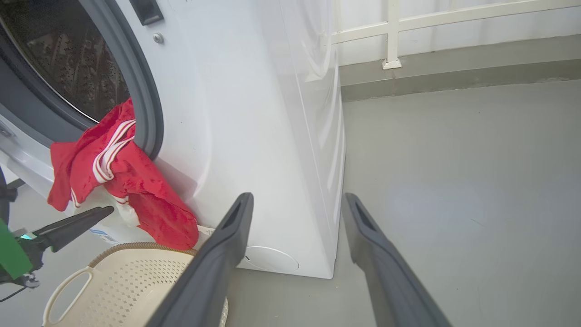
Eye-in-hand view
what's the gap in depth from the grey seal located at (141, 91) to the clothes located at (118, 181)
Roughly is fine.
Roughly 8cm
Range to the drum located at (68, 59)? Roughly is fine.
Roughly 42cm
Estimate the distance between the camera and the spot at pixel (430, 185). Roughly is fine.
Roughly 51cm
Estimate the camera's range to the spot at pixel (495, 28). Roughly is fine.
Roughly 76cm
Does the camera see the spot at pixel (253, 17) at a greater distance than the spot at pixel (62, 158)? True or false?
False
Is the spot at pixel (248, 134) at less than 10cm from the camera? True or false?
False
